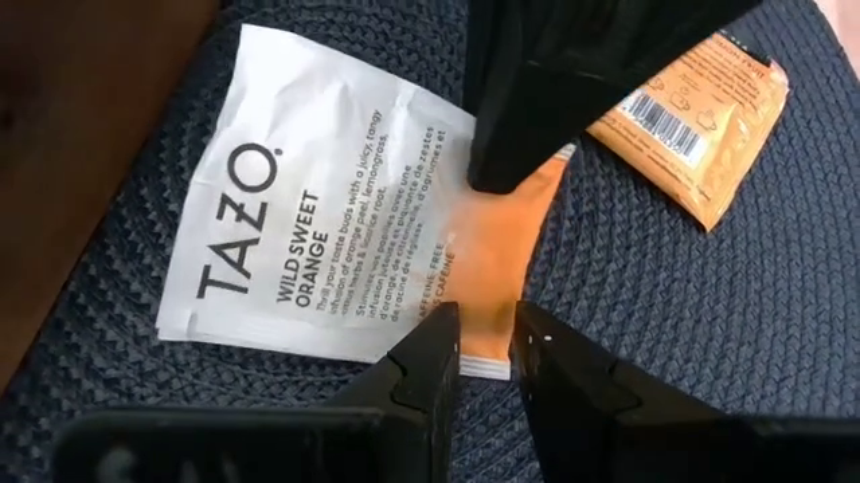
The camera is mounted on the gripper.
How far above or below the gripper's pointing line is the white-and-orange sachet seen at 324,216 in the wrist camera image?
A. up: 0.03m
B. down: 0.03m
A. up: 0.03m

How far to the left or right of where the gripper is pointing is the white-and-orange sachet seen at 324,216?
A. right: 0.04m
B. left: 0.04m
B. left: 0.04m

